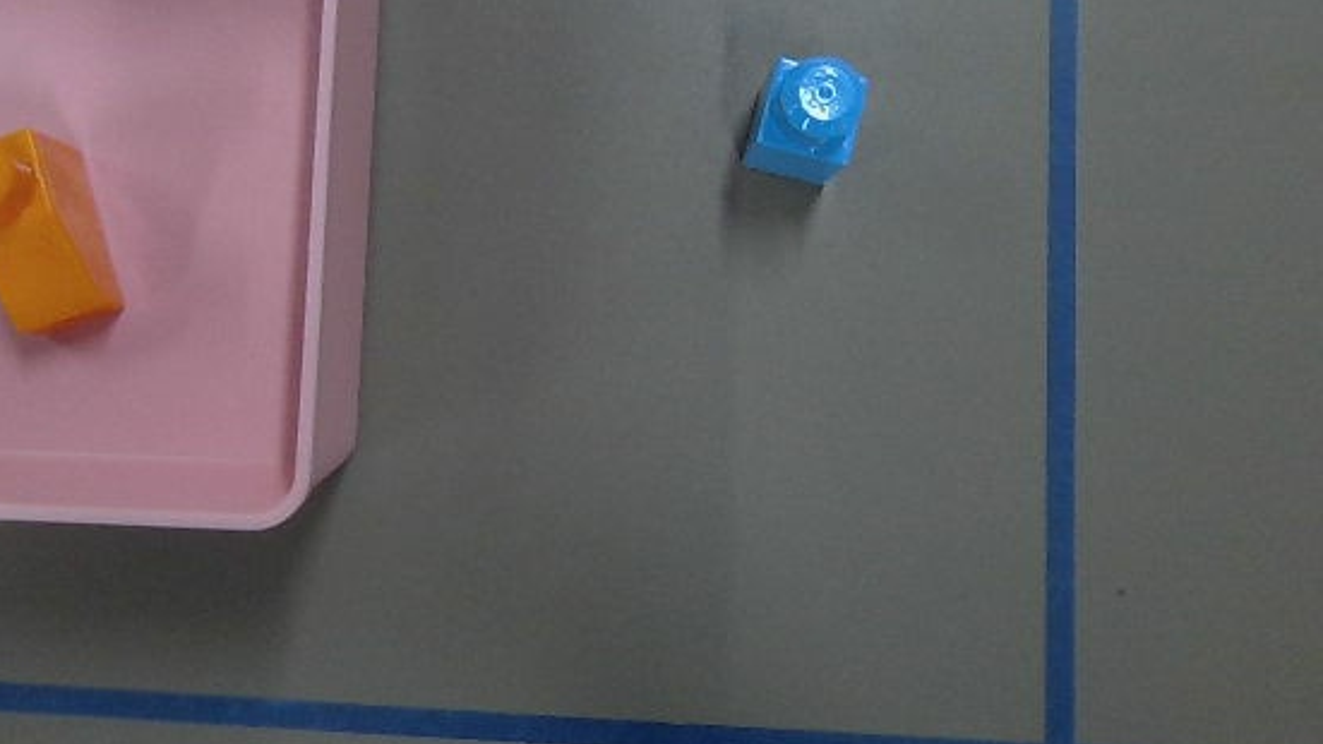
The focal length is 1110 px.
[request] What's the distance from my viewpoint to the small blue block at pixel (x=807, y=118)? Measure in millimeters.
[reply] around 353 mm
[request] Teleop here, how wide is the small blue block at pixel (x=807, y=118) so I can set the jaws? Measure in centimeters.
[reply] around 3.3 cm
